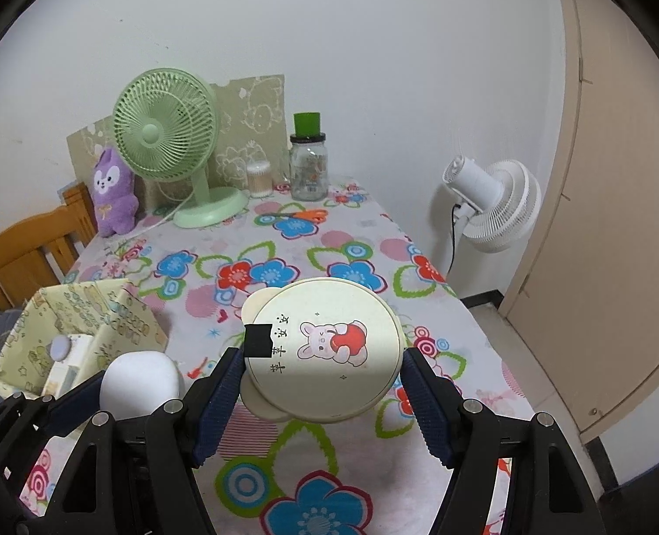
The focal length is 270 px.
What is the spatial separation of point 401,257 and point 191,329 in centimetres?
30.9

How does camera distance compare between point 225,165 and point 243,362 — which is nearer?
point 243,362

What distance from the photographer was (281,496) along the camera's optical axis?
150 mm

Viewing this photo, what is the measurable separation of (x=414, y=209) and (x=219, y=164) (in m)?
0.585

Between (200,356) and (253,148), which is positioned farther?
(253,148)

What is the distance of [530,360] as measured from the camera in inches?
39.28

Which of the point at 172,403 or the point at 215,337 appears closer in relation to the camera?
the point at 172,403

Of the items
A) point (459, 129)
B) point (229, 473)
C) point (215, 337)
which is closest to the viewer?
point (229, 473)

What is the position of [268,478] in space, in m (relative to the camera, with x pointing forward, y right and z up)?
(0.162, -0.048, -0.168)

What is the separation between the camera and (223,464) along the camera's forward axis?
167 millimetres

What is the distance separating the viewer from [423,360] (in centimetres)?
10.1

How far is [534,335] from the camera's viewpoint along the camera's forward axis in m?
1.017

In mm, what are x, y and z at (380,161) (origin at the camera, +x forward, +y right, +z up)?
(689, 139, 292)

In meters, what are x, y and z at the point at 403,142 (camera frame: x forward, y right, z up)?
(0.668, 0.206, 0.348)

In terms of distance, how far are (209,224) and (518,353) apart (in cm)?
139.3

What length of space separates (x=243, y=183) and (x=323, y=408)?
2.094 ft

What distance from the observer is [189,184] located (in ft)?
1.944

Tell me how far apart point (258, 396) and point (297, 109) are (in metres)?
0.630

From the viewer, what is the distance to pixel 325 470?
169 mm

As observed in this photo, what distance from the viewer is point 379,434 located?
19.4 cm

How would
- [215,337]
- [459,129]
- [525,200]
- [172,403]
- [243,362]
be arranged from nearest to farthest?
[172,403], [243,362], [215,337], [525,200], [459,129]

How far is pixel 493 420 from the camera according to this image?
62 mm

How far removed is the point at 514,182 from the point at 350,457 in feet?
2.344
